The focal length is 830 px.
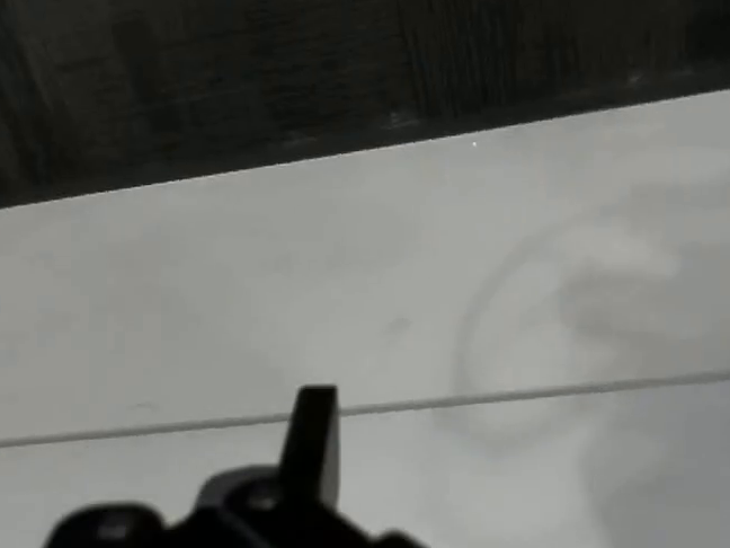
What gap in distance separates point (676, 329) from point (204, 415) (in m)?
0.387

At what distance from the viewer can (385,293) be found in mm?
792

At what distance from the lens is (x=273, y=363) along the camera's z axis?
73.1 cm

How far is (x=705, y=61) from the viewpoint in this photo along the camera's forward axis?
1.325m

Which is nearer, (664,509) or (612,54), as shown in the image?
(664,509)

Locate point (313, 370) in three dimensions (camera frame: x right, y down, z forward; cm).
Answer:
(-4.3, 8.3, 70.3)

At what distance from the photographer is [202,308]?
85.2cm

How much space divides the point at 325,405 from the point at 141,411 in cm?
59.8

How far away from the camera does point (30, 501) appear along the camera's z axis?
0.637 metres

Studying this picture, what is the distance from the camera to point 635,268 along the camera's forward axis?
72.6 cm

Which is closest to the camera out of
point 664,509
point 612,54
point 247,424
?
point 664,509

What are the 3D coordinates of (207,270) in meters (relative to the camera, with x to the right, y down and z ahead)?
(-0.174, -0.003, 0.930)

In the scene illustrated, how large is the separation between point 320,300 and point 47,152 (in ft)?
3.276

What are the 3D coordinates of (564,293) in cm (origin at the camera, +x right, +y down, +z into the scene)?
(17.6, 1.8, 71.8)

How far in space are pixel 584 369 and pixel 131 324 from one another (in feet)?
1.548

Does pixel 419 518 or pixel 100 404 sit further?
pixel 100 404

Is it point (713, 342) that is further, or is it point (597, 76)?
point (597, 76)

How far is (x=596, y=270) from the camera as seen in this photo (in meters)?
0.741

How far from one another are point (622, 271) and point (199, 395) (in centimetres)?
38.8

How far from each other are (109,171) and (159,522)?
1572 millimetres

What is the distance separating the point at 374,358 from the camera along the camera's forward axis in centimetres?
70.0

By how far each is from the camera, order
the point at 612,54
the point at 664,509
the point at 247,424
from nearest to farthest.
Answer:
the point at 664,509, the point at 247,424, the point at 612,54

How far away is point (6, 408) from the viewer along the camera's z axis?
2.510 ft
